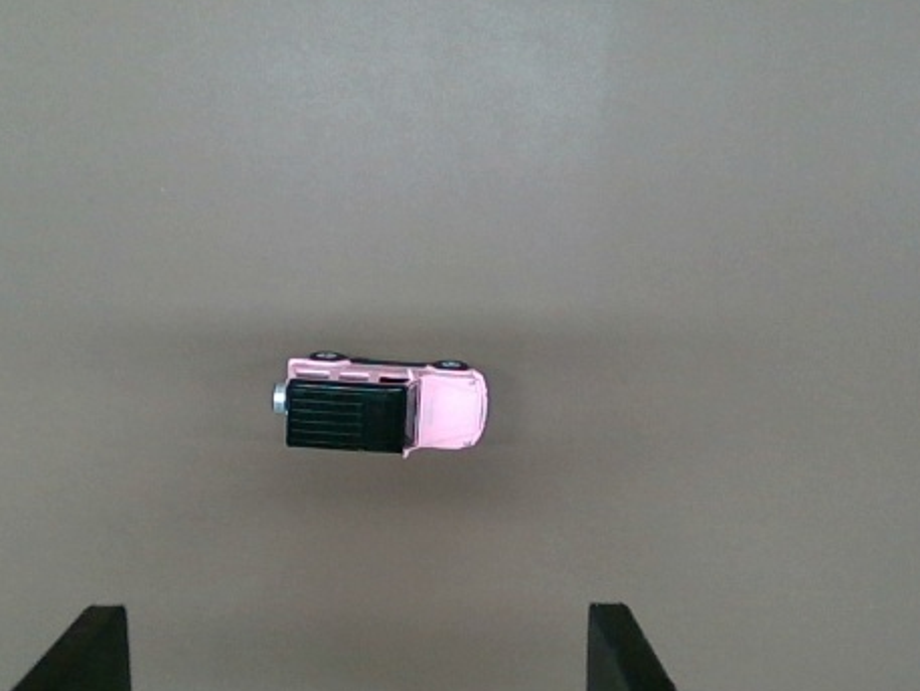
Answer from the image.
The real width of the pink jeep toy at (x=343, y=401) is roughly 53 mm.
